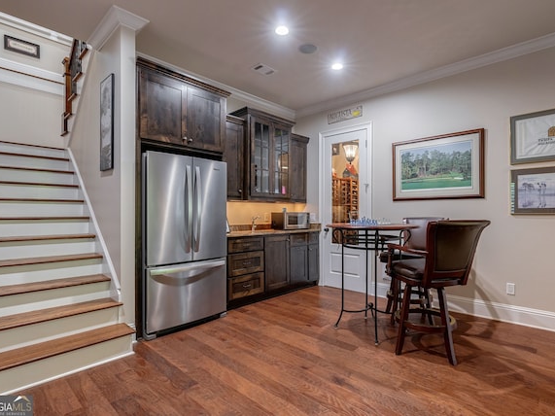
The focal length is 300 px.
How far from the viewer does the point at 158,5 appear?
2.53 m

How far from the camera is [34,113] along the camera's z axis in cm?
452

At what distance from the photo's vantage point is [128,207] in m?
2.71

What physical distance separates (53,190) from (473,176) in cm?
498

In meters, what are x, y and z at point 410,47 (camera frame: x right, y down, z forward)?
(1.41, -1.70, 3.15)

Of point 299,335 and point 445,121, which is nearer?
point 299,335

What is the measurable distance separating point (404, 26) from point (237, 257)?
9.72 feet

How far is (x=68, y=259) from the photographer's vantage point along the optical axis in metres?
2.84

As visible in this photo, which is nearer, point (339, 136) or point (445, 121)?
point (445, 121)

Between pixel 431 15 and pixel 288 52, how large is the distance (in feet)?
4.64

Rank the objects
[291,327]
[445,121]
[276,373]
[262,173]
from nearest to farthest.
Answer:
[276,373]
[291,327]
[445,121]
[262,173]

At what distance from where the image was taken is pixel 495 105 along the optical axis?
130 inches

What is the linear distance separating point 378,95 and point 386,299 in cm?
285

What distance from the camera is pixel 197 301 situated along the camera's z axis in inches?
121

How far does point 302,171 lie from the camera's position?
5061 millimetres

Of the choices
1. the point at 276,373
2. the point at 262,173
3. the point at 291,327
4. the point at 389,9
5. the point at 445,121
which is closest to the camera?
the point at 276,373

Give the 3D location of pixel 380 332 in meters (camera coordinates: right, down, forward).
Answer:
(0.98, 1.19, 2.84)

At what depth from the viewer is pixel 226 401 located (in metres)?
1.84

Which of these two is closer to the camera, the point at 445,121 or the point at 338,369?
the point at 338,369

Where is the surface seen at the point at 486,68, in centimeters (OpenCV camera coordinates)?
(237, -158, 336)

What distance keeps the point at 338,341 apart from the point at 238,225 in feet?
7.75

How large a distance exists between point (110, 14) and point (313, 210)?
3.60m

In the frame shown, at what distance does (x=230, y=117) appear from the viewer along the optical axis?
3.99 m
